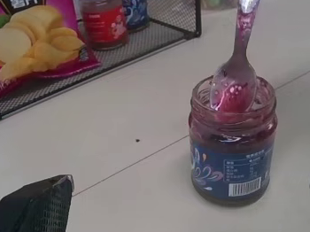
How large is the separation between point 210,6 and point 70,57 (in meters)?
0.259

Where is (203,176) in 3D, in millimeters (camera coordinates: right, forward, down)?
(33, 235, 42)

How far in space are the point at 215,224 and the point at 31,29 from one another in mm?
267

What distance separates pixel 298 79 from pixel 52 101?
26.7cm

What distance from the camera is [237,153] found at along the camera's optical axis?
0.212 m

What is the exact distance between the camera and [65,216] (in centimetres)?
9.4

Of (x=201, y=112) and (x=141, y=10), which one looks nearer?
(x=201, y=112)

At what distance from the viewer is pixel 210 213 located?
0.790 feet

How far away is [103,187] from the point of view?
27.4 cm

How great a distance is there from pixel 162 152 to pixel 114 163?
0.042 metres

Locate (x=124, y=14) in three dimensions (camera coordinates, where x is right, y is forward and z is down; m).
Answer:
(-0.040, 0.484, -0.134)

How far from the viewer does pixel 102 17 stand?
0.457 metres

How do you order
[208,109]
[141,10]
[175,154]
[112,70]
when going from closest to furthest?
1. [208,109]
2. [175,154]
3. [112,70]
4. [141,10]

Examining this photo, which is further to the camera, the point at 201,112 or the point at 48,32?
the point at 48,32

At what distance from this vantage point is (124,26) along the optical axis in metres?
0.483

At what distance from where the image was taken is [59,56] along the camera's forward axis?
0.402m

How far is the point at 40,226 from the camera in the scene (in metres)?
0.076
